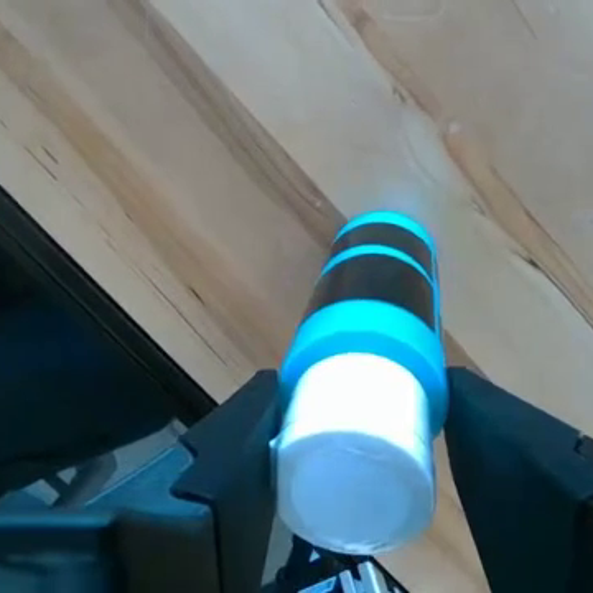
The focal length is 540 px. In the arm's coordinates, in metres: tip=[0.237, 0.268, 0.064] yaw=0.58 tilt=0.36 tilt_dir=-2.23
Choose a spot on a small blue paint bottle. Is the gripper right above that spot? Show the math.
Small blue paint bottle: pixel (361, 387)
Spot straight below the gripper: (369, 387)
Error right in the picture ≈ 0.003 m
Error up in the picture ≈ 0.012 m
Picture right, in the arm's axes = (cos(yaw), sin(yaw)) = (cos(0.58), sin(0.58)) = (0.836, 0.548)
Picture up, in the arm's axes = (-sin(yaw), cos(yaw)) = (-0.548, 0.836)
Move = error right × picture right + error up × picture up = 0.003 × (0.836, 0.548) + 0.012 × (-0.548, 0.836) = (-0.004, 0.012) m
Target = tip + move = (0.237, 0.268) + (-0.004, 0.012) = (0.233, 0.280) m
Distance to move = √((-0.004)² + 0.012²) = 0.013 m
Lined up (within 0.02 m)? 0.013 < 0.02, so yes
